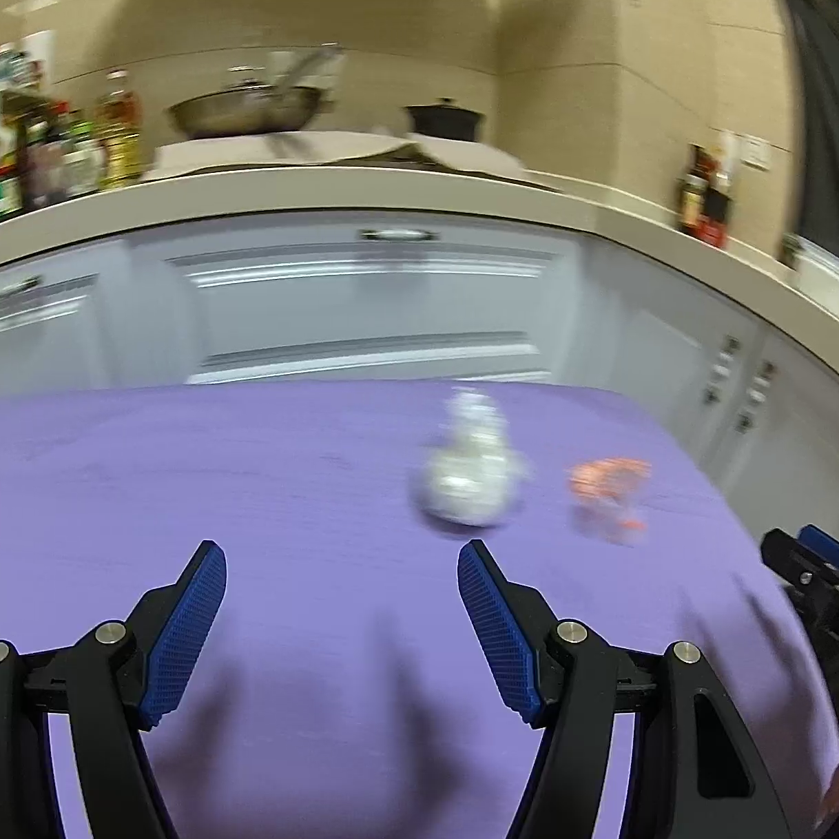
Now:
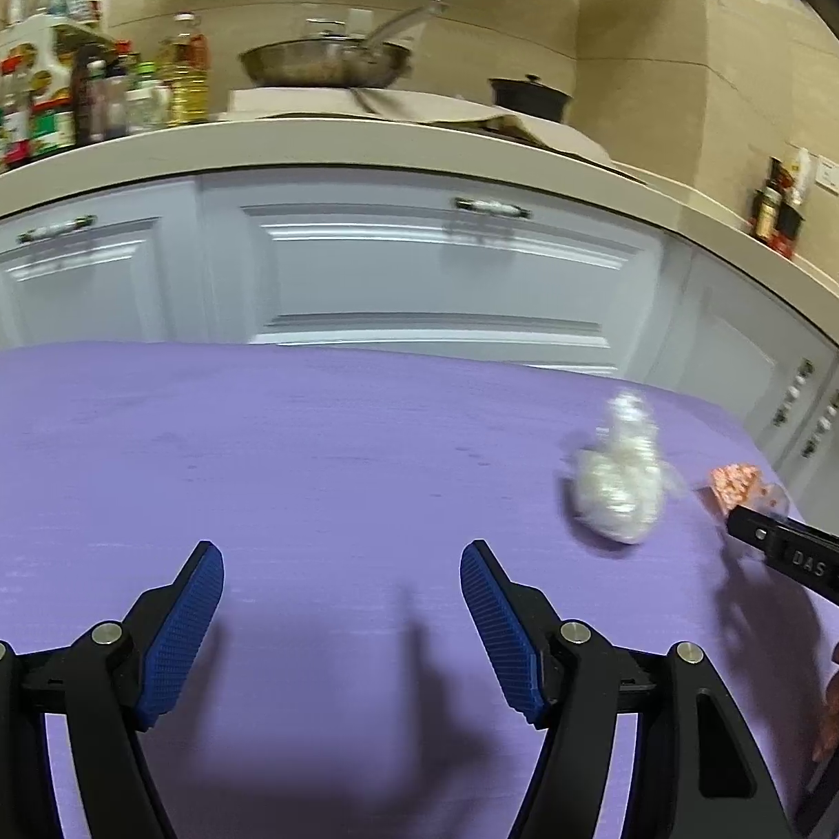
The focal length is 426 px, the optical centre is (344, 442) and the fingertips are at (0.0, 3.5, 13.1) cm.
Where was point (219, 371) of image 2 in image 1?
[162, 410]
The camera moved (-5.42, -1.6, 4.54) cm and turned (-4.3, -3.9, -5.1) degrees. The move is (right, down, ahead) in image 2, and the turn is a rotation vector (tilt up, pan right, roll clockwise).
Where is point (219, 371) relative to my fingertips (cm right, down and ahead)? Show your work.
Same point in image 1: (162, 410)
Lens distortion: too large to triangulate
Depth ~ 28.4 cm
Right of the camera ~ -8.7 cm
Down from the camera ~ -4.9 cm
From the fingertips = (right, down, depth) - fingertips = (-8.7, -4.9, 28.4) - (0.0, 3.5, 13.1) = (-8.7, -8.4, 15.3) cm
If I closed now, would that point be between the fingertips? no
